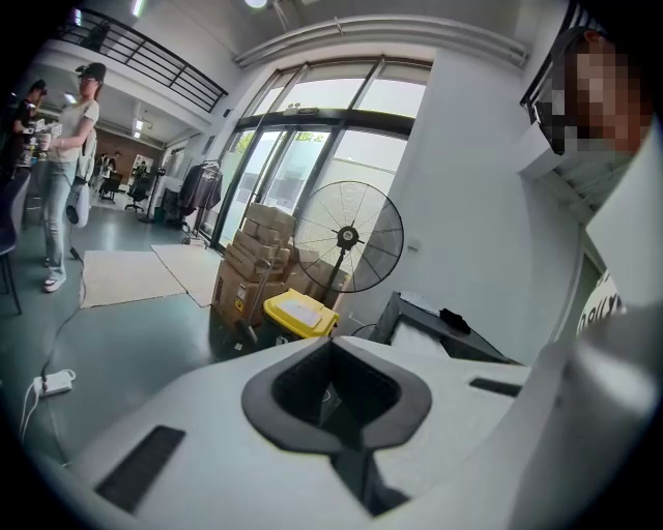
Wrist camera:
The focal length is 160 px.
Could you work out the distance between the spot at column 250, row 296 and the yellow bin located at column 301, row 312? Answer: approximately 462 mm
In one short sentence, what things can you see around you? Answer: I can see people, a round fan, stacked cardboard boxes, a bin with a yellow lid, clothes on a rack, a white power strip and tall windows.
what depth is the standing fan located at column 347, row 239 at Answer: approximately 1005 mm
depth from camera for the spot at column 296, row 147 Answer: approximately 2044 mm
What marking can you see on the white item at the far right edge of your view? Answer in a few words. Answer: Dark, partly cut-off lettering.
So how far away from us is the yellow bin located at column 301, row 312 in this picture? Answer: approximately 841 mm
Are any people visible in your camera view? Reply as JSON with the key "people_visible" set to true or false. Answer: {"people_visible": true}
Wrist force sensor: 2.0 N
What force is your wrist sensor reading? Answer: My wrist force sensor reads 2.0 N.
